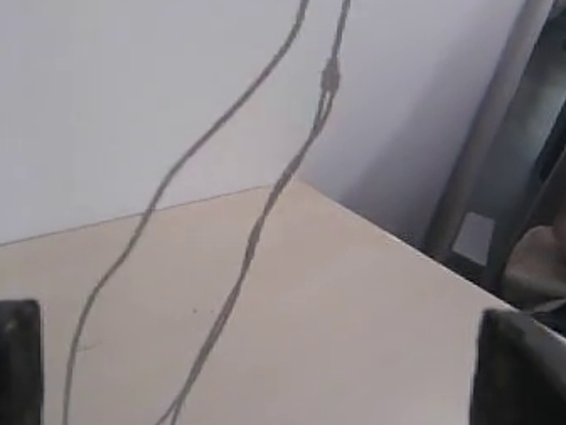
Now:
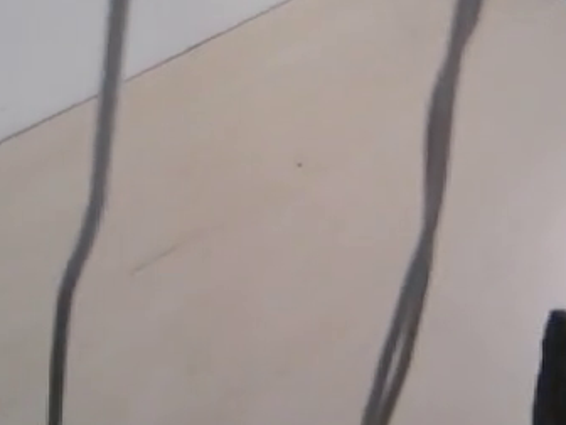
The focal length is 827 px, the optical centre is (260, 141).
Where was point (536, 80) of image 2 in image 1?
[375, 295]
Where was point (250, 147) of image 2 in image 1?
[162, 292]
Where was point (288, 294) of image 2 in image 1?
[175, 391]
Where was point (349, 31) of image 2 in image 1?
[248, 232]
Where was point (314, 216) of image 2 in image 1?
[201, 346]
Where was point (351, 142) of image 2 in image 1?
[236, 305]
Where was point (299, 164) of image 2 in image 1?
[196, 311]
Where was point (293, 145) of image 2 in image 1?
[194, 298]
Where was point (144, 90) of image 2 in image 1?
[90, 237]
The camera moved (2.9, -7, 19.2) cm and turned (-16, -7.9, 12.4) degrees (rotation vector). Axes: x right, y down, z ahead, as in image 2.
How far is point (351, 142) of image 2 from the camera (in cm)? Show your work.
Same point in image 1: (236, 305)
Lens distortion: small
Corrected for the turn = (236, 305) rotated by (16, 7.9, -12.4) degrees = (360, 62)
Shift in y = 62 - 142 = -80 px
Pixels from centre = 62 - 141 = -79 px
Depth = (focal length * move down - pixels from centre * move ahead) / shift = (827 * (-7) - (-79) * 19.2) / (-80) = (-5789 - (-1516.8)) / (-80) = -4272.2 / (-80) = 53.4 cm
